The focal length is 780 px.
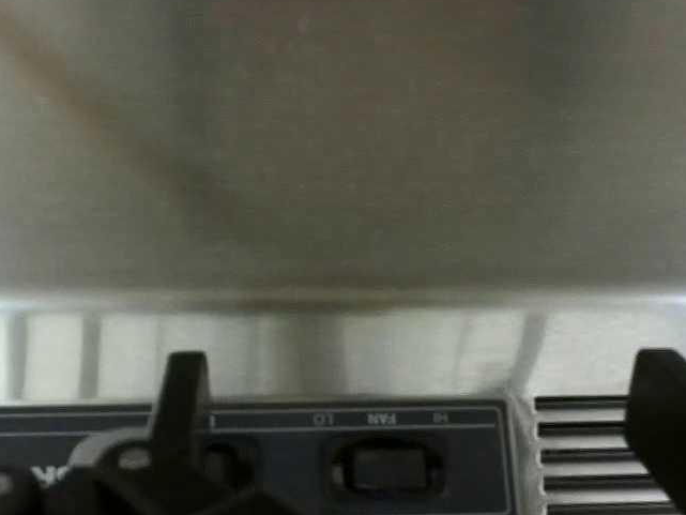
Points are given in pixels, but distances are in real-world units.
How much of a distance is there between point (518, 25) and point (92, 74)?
0.07 metres

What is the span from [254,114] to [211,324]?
0.218 ft

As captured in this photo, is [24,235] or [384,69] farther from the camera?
[24,235]

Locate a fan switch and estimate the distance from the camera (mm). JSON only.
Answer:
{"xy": [389, 468], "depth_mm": 187}

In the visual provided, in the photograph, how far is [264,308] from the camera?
0.20 m

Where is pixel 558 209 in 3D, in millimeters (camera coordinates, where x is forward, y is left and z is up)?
(179, -47, 10)

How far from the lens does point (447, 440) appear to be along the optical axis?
7.66 inches

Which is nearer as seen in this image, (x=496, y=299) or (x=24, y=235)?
(x=24, y=235)

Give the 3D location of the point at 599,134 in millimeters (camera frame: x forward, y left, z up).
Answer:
(160, -50, 24)

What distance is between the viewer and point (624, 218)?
0.605 ft

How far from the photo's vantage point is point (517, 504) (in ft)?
0.63

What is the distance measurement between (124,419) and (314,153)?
8.1cm

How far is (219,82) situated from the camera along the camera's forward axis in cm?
14.0

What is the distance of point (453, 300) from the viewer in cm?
20.3

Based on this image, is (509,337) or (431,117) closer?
(431,117)

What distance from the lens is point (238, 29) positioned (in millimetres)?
131

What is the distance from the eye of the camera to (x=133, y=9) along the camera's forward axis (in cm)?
12.5

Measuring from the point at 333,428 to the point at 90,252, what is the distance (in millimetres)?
72
